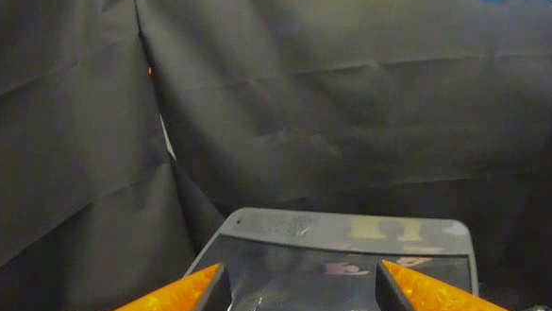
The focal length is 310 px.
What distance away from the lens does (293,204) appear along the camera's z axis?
0.887m

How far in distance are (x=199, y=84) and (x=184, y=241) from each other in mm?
489

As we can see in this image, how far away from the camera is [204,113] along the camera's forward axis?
0.775 m

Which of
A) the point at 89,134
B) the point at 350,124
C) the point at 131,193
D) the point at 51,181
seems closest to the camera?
the point at 51,181

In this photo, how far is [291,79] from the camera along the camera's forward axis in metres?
0.768

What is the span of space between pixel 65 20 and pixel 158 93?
34.1 centimetres

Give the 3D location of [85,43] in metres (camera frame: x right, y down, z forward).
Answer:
(-0.459, -0.292, 0.583)

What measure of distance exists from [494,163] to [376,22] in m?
0.552

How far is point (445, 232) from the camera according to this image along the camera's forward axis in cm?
35.7

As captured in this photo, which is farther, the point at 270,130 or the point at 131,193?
the point at 270,130

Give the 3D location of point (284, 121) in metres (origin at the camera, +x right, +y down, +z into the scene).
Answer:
(0.022, -0.102, 0.809)

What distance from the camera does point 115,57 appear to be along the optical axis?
647 mm

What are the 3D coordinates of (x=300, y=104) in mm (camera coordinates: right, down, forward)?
(63, -151, 790)

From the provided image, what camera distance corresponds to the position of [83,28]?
22.51 inches

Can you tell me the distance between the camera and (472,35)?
1.989 feet

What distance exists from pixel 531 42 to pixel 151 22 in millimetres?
990

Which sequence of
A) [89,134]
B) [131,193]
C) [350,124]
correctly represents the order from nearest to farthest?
[89,134]
[131,193]
[350,124]

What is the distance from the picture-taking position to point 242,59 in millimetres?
744

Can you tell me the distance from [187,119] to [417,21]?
655 mm

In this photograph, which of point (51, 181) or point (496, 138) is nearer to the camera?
point (51, 181)

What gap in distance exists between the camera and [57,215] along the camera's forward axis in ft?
1.857

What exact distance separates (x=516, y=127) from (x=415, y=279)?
2.620ft

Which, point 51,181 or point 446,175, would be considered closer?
point 51,181
